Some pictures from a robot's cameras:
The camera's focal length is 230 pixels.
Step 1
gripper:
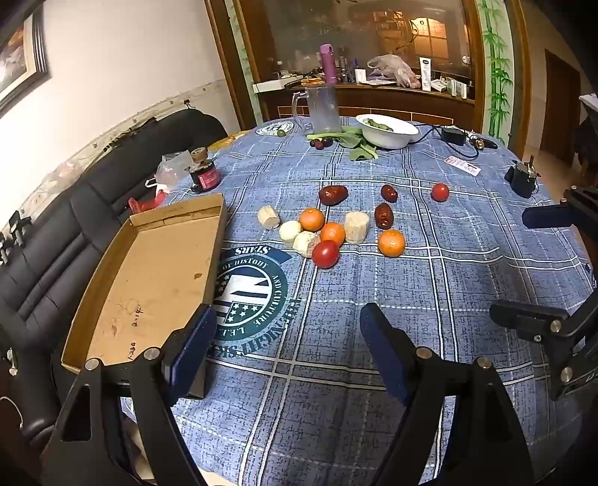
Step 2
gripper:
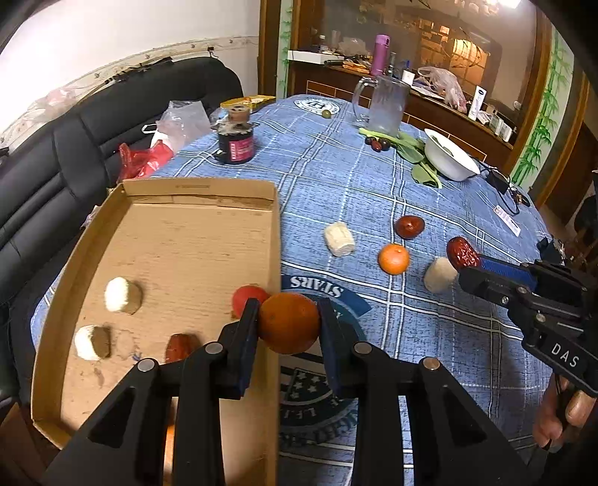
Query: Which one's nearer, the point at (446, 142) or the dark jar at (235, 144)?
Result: Looking at the point at (446, 142) and the dark jar at (235, 144), the camera sits closer to the dark jar at (235, 144).
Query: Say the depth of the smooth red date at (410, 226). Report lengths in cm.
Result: In camera coordinates, the smooth red date at (410, 226) has a depth of 24.8 centimetres.
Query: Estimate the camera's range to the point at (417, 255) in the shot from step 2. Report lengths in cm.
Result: Looking through the camera, the point at (417, 255) in the shot from step 2 is about 25.0 centimetres away.
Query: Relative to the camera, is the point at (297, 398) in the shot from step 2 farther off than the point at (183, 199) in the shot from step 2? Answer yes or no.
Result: No
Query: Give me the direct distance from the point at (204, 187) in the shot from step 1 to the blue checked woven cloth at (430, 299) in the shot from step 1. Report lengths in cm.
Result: Going straight from the point at (204, 187) in the shot from step 1 to the blue checked woven cloth at (430, 299) in the shot from step 1 covers 45.1 centimetres.
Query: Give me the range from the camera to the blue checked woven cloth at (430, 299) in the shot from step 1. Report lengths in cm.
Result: The range from the camera to the blue checked woven cloth at (430, 299) in the shot from step 1 is 20.3 centimetres.
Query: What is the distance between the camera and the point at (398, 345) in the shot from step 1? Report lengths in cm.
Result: Relative to the camera, the point at (398, 345) in the shot from step 1 sits at a depth of 7.5 centimetres.
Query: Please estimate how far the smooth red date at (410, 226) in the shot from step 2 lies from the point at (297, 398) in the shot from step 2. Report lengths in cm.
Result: The vector from the smooth red date at (410, 226) in the shot from step 2 to the point at (297, 398) in the shot from step 2 has a length of 22.1 centimetres.
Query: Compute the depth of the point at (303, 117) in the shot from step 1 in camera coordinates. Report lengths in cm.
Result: The point at (303, 117) in the shot from step 1 has a depth from the camera of 71.3 centimetres.
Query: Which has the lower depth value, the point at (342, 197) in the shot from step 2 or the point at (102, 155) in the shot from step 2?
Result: Between the point at (102, 155) in the shot from step 2 and the point at (342, 197) in the shot from step 2, the nearer to the camera turns out to be the point at (342, 197) in the shot from step 2.
